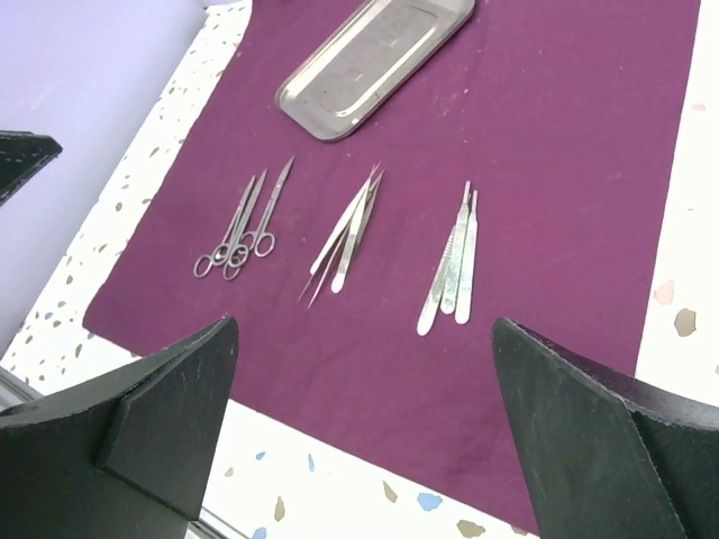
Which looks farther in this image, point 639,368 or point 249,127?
point 249,127

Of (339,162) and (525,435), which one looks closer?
(525,435)

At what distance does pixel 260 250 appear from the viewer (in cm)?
48.8

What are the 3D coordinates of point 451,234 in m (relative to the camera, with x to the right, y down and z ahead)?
(0.073, -0.037, 0.390)

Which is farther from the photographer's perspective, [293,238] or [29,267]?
[29,267]

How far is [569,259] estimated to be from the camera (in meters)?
0.335

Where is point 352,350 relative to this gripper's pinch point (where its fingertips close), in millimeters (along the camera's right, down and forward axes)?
(-13, 47, 237)

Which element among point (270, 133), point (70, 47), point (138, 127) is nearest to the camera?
point (270, 133)

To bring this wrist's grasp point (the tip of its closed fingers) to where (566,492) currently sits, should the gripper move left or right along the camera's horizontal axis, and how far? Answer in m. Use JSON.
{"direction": "right", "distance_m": 0.044}

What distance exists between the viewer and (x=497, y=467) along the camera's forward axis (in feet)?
0.982

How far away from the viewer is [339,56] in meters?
0.570

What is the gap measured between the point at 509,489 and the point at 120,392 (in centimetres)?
27.8

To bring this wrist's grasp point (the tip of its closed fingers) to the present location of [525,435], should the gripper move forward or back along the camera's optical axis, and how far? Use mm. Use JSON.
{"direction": "back", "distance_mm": 30}

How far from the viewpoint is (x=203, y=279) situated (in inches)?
20.06

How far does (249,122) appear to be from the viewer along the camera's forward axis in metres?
0.598

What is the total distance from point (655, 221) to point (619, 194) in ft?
0.111

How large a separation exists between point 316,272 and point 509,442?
232 mm

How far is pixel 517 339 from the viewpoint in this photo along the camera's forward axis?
0.409 feet

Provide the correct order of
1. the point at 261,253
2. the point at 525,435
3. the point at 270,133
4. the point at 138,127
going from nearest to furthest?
1. the point at 525,435
2. the point at 261,253
3. the point at 270,133
4. the point at 138,127

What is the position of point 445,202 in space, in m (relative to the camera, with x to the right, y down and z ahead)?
(0.071, -0.068, 0.407)

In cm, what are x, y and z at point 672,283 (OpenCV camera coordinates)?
(20.7, 0.5, 29.8)

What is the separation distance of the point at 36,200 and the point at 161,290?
33.6 cm

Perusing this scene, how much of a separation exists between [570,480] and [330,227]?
382 mm

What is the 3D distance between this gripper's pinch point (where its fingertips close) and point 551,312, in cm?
22.3

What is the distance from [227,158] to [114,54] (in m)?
0.364

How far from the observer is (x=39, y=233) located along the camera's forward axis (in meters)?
0.696

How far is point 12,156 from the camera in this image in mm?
286
